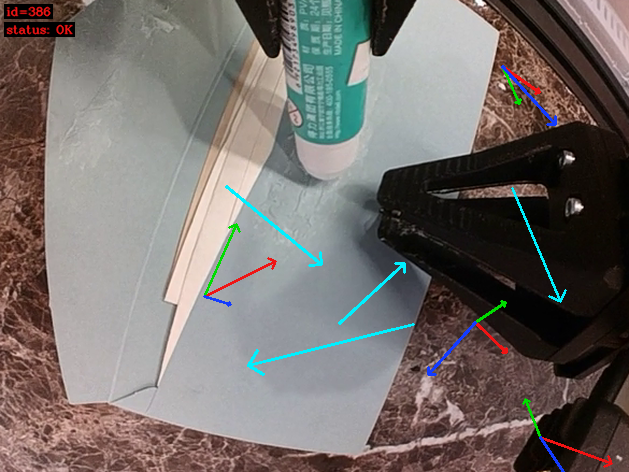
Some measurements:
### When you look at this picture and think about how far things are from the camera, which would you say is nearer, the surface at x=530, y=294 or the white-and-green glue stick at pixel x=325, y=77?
The white-and-green glue stick at pixel x=325, y=77

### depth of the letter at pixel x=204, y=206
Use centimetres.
12.1cm

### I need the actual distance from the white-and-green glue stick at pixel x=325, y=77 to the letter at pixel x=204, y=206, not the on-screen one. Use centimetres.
6.0cm

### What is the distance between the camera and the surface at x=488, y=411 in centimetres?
17.4cm

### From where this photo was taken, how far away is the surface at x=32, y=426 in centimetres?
10.6cm

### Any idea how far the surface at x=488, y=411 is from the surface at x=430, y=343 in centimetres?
6.9cm

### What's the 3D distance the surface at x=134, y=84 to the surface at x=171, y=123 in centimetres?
2.0cm

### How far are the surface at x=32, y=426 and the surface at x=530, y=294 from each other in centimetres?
19.6cm

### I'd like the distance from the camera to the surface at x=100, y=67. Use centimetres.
10.6cm

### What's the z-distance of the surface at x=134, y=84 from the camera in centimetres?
11.0cm

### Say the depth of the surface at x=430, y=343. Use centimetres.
15.6cm

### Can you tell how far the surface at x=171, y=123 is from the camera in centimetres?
11.5cm

